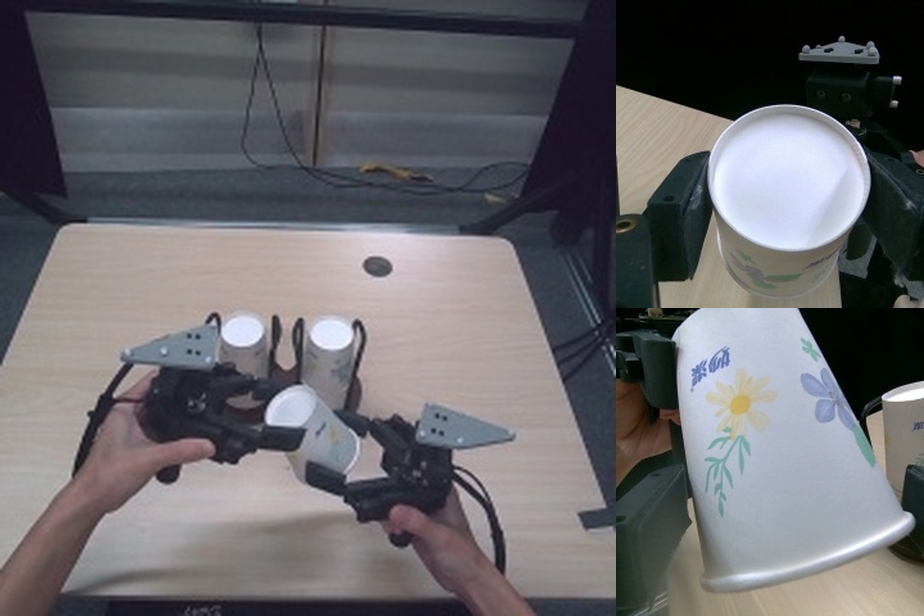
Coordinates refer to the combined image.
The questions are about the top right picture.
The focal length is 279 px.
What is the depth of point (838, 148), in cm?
8.7
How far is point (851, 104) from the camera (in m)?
0.193
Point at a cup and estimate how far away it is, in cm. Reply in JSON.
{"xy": [789, 193], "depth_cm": 8.5}
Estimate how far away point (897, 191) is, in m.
0.070
